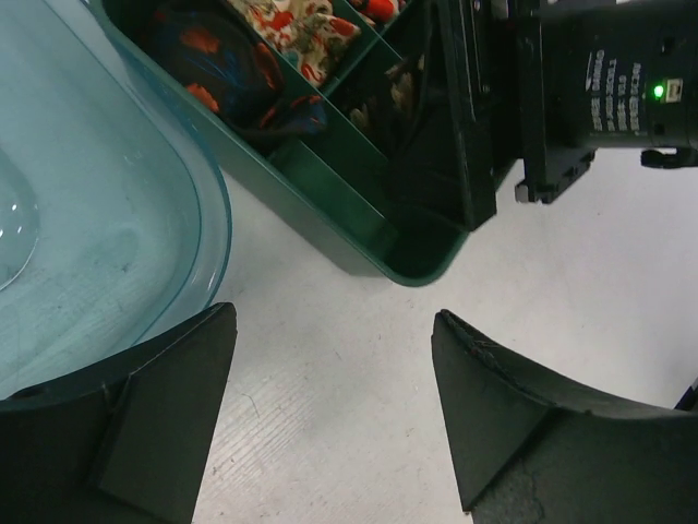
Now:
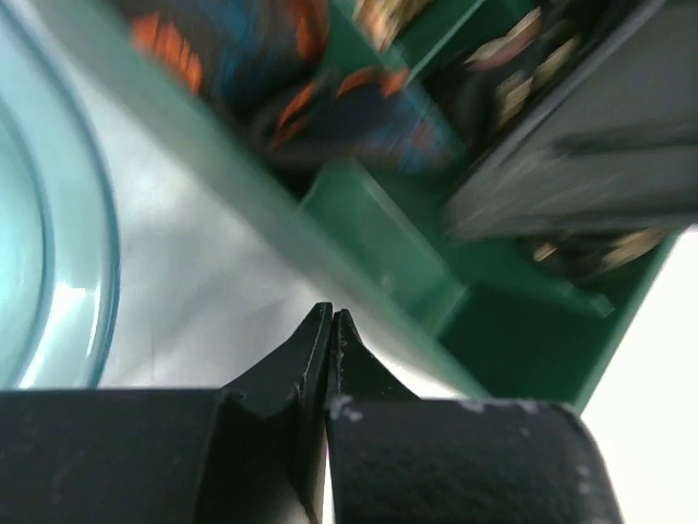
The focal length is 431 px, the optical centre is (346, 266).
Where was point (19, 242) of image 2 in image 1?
[163, 236]
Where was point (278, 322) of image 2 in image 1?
[303, 277]
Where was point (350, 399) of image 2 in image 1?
on the gripper
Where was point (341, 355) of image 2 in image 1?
on the gripper
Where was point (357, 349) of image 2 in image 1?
on the gripper
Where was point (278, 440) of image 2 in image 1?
on the gripper
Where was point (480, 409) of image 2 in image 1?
on the gripper
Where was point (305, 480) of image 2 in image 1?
on the gripper
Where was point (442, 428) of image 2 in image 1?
on the gripper
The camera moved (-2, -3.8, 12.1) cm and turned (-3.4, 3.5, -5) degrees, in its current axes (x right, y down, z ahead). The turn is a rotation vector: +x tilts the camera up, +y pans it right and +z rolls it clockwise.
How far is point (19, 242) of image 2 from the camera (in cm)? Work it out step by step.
Match in image 1: (163, 236)
Lens distortion: small
Without the rotation = (163, 236) rotated by (3.4, -3.5, 5) degrees = (134, 191)
Disparity in x = 134 − 19 = 115 px
Pixels from centre = 134 − 346 = -212 px
Depth = (focal length × move right − pixels from centre × move ahead) / disparity = (431 × (-2) − (-212) × 12.1) / 115 = (-862 − (-2565.2)) / 115 = 1703.2 / 115 = 14.8 cm
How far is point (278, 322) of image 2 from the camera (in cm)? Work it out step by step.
Match in image 1: (303, 277)
Lens distortion: small
Without the rotation = (303, 277) rotated by (3.4, -3.5, 5) degrees = (277, 246)
Disparity in y = 246 − 322 = -76 px
Pixels from centre = 246 − 266 = -20 px
Depth = (focal length × move down − pixels from centre × move ahead) / disparity = (431 × (-3.8) − (-20) × 12.1) / (-76) = (-1637.8 − (-242)) / (-76) = -1395.8 / (-76) = 18.4 cm
